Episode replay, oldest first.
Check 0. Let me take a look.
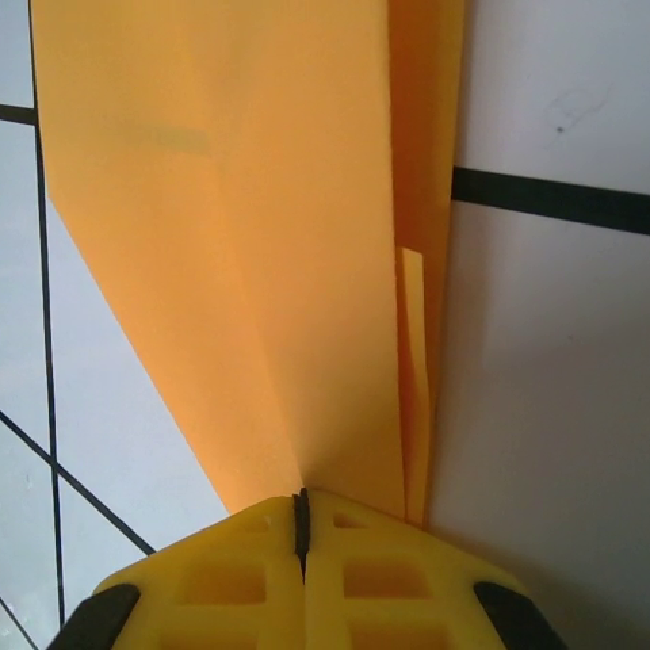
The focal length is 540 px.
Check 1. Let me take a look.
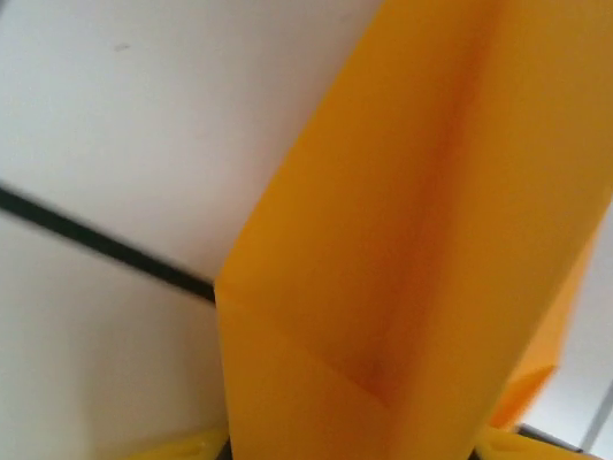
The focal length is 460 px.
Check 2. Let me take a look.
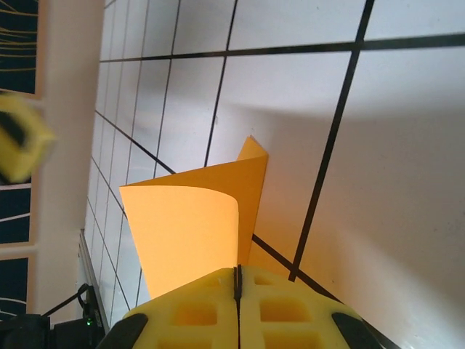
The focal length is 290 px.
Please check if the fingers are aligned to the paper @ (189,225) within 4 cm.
Yes
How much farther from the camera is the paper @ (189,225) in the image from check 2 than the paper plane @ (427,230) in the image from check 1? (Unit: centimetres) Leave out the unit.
3.5
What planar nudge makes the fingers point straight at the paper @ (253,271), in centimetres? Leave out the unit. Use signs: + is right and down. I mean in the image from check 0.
(-0.8, -4.2)
